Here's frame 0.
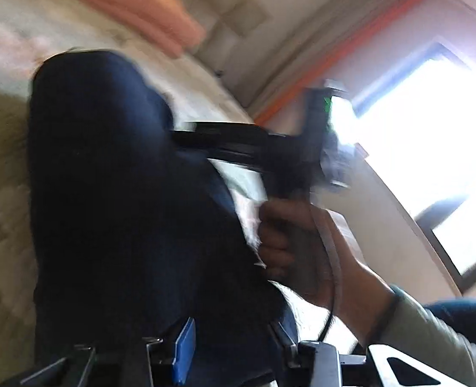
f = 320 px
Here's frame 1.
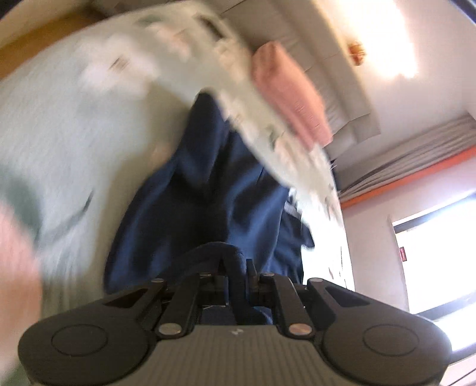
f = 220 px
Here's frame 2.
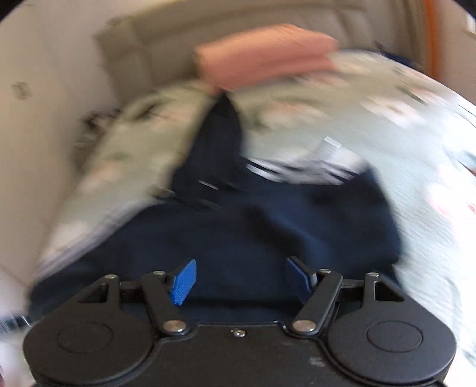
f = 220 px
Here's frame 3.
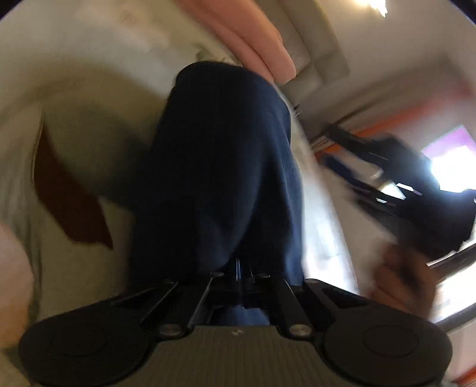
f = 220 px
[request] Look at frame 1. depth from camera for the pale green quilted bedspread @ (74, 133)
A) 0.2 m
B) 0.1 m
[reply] A) 0.2 m
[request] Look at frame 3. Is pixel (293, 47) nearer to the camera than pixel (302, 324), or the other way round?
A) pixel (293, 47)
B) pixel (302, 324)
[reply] B) pixel (302, 324)
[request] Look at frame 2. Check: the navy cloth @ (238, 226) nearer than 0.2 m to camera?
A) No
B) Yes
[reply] A) No
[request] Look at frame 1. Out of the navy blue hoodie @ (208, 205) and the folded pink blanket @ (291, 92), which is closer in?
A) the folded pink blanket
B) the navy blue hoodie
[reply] B) the navy blue hoodie
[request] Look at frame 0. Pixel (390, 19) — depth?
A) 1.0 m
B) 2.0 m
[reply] B) 2.0 m
